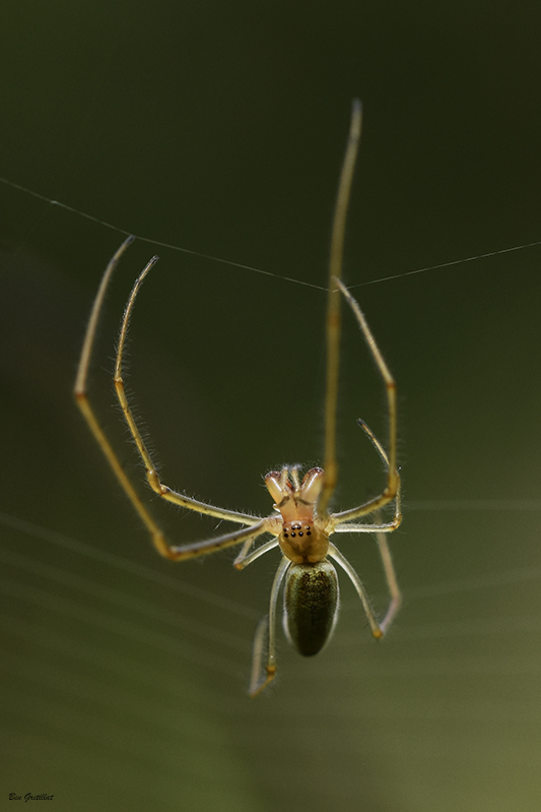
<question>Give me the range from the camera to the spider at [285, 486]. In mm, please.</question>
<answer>Roughly 37 millimeters.</answer>
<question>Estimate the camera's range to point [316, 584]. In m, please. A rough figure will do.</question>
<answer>It's about 0.04 meters away.</answer>
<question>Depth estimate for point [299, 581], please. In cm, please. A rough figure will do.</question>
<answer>Around 4 centimeters.</answer>
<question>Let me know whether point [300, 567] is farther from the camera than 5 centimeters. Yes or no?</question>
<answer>no</answer>
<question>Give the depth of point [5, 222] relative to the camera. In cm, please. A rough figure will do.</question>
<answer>4 centimeters or so.</answer>
